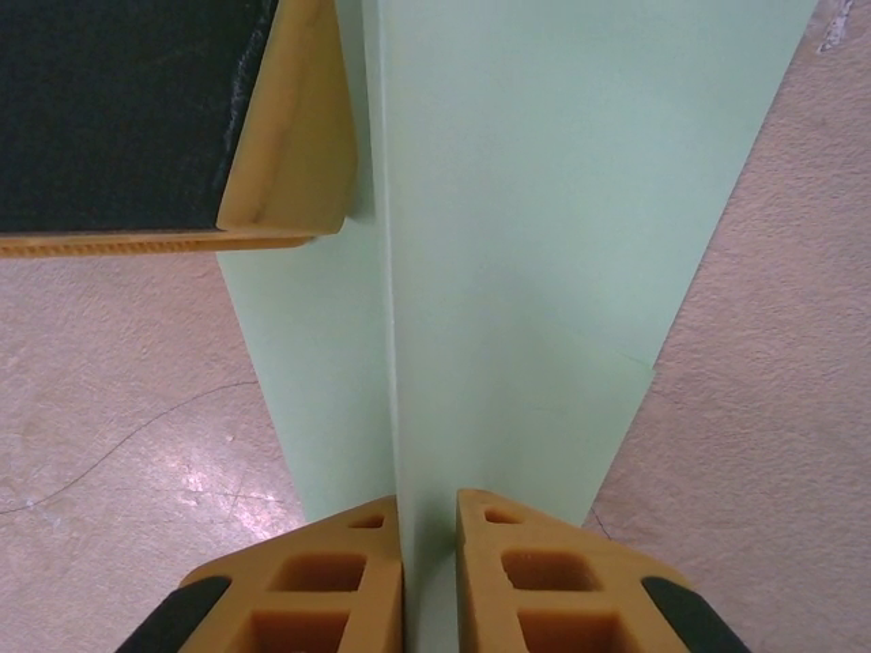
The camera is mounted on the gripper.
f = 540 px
**You're trying to reach the creased paper at (545,272). Move left or right?**
right

**Up or down in the image to point at the creased paper at (545,272)?**
up

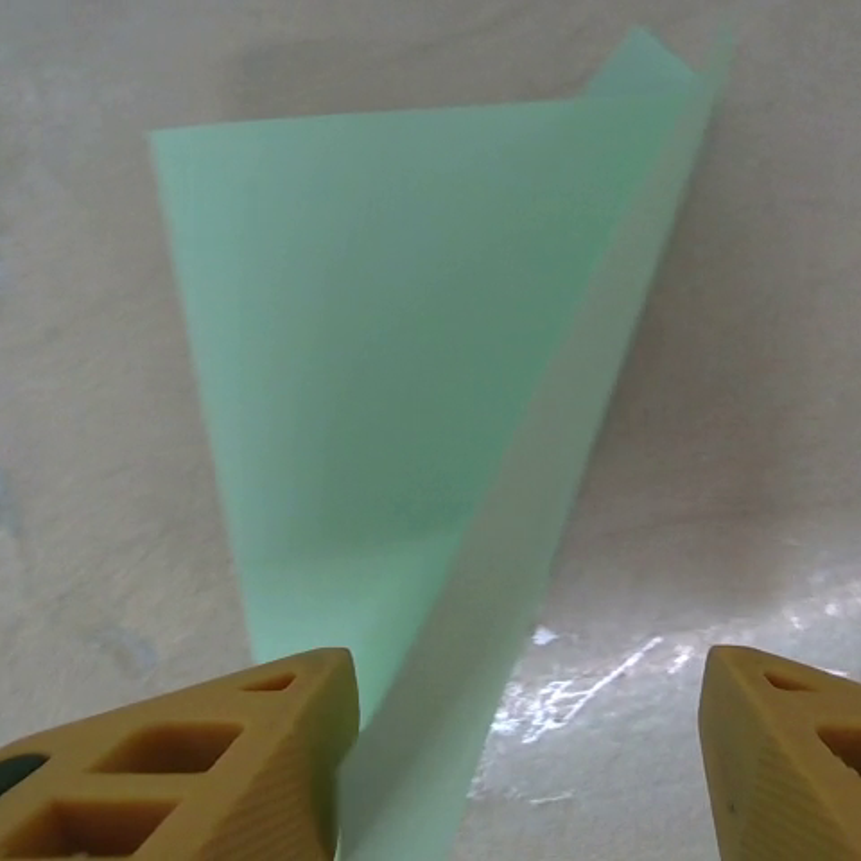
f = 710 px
**You're trying to reach the paper plane at (406,377). Move left or right?**
left

**Up or down in the image to point at the paper plane at (406,377)?**
up

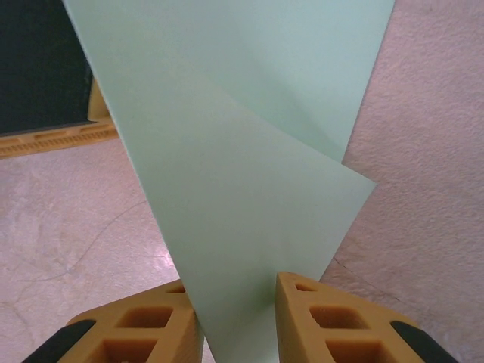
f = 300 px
**Up or down in the image to point at the paper at (242,190)?**
up

